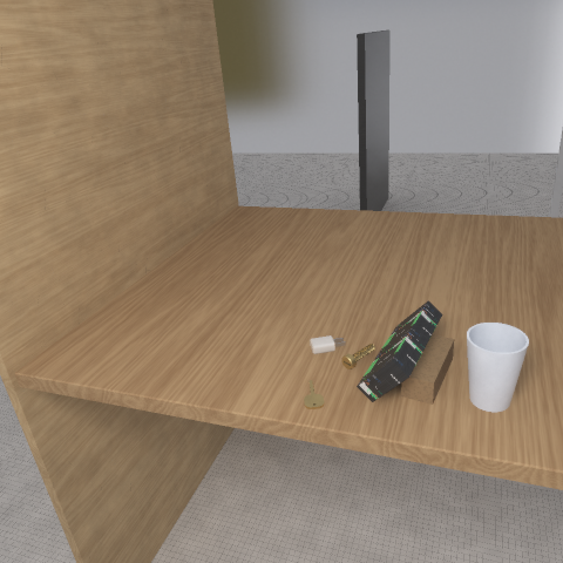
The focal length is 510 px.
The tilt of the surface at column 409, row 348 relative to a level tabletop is 41°.
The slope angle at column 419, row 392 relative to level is 90°.
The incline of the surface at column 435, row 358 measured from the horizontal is 0°.
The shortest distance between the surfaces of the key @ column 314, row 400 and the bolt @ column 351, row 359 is 6 centimeters.
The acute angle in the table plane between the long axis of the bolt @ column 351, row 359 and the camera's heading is 52°.
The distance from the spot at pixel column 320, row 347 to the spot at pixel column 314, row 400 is 12 centimeters.
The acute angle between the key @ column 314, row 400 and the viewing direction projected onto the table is 0°.
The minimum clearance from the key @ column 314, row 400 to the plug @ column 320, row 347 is 7 centimeters.
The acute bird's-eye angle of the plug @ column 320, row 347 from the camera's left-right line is 9°.
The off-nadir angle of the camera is 64°.
